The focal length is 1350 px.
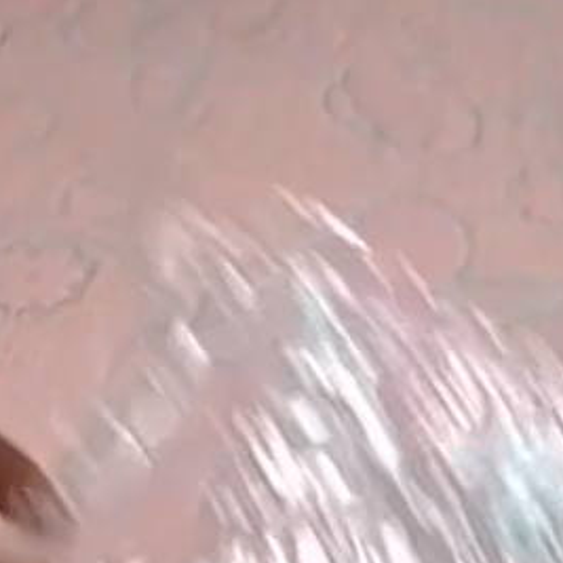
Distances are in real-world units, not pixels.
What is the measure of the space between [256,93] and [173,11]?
11.6 cm

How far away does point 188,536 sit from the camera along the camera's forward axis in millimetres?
363

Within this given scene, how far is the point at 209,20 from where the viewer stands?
0.841m

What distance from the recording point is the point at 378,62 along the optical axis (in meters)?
0.812

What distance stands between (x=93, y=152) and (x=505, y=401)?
0.390 m

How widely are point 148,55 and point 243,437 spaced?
0.480 metres

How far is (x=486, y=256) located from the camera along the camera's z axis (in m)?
0.657

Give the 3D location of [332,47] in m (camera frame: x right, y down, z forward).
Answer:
(0.031, -0.144, 0.822)

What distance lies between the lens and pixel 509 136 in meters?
0.755

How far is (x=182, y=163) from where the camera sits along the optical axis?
27.58 inches

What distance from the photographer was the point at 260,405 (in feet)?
1.175

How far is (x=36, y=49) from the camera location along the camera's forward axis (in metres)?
0.792

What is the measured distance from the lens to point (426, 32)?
2.772 ft

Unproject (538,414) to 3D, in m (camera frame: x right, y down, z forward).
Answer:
(0.066, 0.034, 0.354)

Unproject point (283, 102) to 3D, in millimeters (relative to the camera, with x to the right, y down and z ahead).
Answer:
(1, -102, 763)
